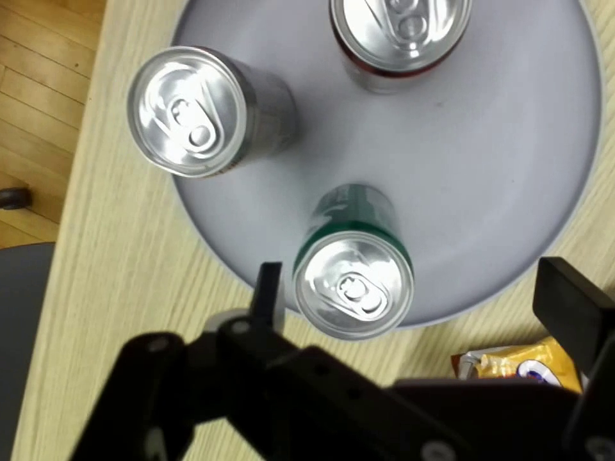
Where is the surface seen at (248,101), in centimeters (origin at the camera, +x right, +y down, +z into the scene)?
(-2.5, -5.5, 20.2)

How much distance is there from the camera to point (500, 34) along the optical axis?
276mm

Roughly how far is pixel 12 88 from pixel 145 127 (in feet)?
3.468

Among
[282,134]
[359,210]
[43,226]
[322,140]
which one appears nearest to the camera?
[359,210]

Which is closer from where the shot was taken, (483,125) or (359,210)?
(359,210)

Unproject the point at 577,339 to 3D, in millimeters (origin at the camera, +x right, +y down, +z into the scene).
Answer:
(78, 32, 134)

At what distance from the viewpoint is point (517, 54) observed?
0.277 meters

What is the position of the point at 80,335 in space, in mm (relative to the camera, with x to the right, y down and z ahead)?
(-170, 79, 357)

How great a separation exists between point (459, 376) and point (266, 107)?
0.229 m

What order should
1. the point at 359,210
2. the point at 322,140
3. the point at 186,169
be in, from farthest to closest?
1. the point at 322,140
2. the point at 359,210
3. the point at 186,169

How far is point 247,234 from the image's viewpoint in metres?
0.320

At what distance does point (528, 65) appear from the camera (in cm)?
27.7

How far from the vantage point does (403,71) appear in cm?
19.0

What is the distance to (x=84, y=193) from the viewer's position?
0.330 metres

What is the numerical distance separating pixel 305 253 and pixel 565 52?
0.659ft

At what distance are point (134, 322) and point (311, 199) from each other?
6.36 inches

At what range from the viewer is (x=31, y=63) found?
40.60 inches

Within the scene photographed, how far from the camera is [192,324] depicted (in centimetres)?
34.5

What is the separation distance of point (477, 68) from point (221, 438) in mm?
319

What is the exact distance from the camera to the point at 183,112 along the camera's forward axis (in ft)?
0.655

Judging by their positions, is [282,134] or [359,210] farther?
[282,134]

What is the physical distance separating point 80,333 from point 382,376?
22.6cm

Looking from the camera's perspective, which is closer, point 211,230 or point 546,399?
point 546,399
